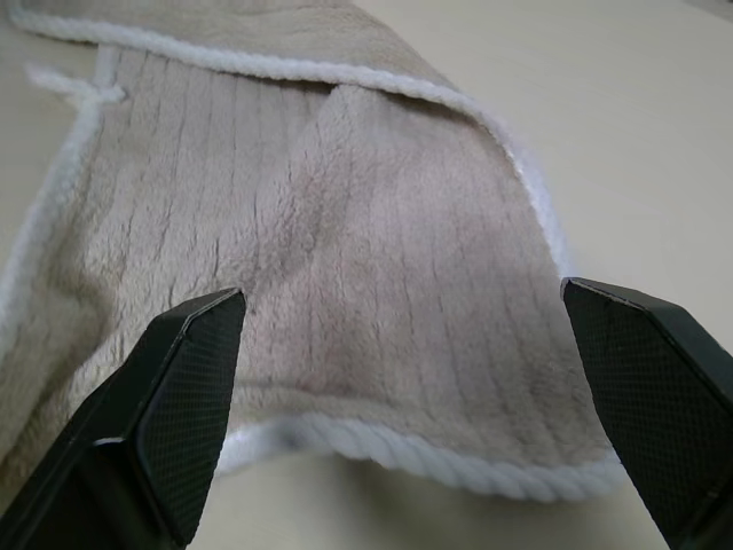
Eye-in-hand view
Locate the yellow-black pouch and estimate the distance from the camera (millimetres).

not in the image

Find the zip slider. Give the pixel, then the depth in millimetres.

not in view

